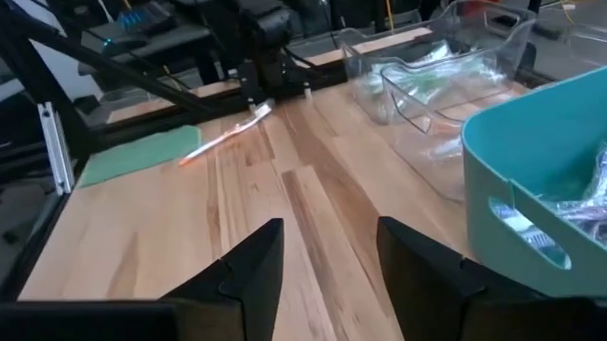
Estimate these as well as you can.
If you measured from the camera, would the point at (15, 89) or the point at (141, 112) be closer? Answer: The point at (141, 112) is closest.
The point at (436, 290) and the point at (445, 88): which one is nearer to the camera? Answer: Pretty sure it's the point at (436, 290).
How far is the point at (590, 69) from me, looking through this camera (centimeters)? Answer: It's 40.2 cm away.
